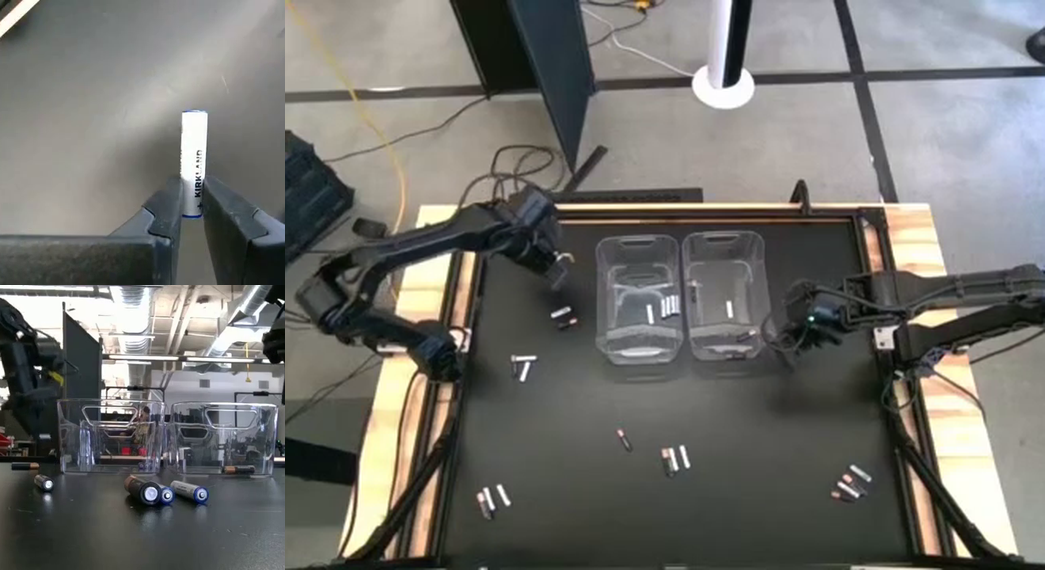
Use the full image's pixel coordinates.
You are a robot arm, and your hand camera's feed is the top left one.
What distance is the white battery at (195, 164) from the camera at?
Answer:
About 9.8 centimeters from the camera.
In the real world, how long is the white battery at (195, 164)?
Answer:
around 4.1 centimeters
